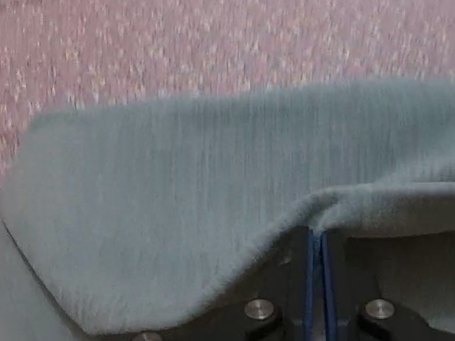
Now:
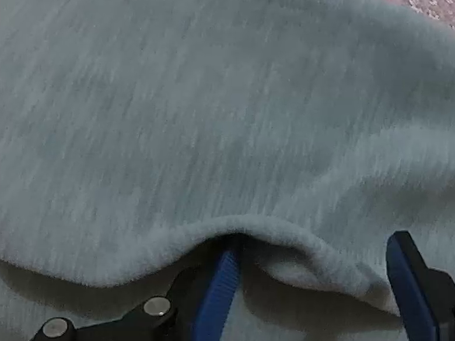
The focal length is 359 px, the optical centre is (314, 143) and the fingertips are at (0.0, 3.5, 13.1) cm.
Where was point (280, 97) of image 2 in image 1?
[288, 187]
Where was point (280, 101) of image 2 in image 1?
[289, 190]
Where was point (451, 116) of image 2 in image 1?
[425, 146]
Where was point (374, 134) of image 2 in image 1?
[370, 184]
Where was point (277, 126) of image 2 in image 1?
[292, 209]
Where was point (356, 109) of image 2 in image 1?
[349, 172]
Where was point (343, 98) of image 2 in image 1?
[335, 170]
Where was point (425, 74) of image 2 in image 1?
[392, 124]
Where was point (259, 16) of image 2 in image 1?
[252, 133]
